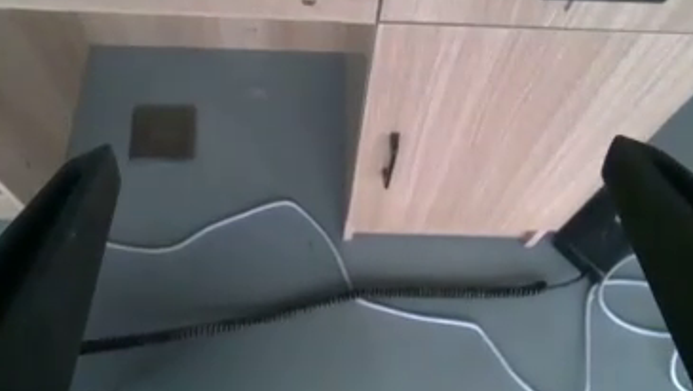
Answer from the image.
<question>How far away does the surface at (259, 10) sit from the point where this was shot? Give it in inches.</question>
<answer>~21.1 inches</answer>
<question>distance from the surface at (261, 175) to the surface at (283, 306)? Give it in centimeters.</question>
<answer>~24.3 centimeters</answer>
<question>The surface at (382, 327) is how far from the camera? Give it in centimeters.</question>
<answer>~100.8 centimeters</answer>
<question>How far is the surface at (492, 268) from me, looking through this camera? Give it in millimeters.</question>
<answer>~1079 millimeters</answer>
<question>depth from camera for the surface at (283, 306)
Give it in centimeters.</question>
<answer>~101.4 centimeters</answer>
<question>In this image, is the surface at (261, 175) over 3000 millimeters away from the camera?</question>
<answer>No</answer>
